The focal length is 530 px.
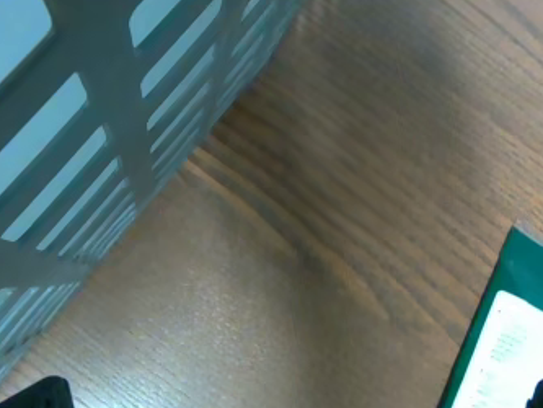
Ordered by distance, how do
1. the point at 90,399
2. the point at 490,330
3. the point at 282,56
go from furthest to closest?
the point at 282,56, the point at 490,330, the point at 90,399

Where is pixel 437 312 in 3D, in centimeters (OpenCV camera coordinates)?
(9.4, 6.1, 29.4)

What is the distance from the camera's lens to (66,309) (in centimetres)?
27.0

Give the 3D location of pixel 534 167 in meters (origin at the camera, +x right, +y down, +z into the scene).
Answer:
(0.163, -0.023, 0.320)

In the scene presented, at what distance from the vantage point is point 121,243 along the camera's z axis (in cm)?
28.0

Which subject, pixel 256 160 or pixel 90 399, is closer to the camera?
pixel 90 399

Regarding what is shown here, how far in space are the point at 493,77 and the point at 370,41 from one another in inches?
3.21

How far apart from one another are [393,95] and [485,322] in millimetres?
142

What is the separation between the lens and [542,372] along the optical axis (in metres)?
0.283

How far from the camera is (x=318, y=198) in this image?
0.298 metres

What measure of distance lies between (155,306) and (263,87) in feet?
0.444

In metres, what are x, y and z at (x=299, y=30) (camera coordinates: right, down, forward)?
(0.017, -0.103, 0.318)

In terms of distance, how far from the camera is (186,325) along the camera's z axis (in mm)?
275

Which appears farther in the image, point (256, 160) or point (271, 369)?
point (256, 160)

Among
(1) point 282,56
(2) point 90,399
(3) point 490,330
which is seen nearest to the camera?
(2) point 90,399

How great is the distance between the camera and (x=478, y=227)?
307 millimetres

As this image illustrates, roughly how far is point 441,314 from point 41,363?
212mm

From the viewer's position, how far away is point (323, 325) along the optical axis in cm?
28.4

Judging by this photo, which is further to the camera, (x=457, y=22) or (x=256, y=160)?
(x=457, y=22)

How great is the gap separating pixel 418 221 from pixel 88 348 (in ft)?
0.625

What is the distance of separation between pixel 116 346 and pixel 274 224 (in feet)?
0.338

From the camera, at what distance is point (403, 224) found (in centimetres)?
30.1

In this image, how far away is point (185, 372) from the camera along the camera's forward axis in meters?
0.270
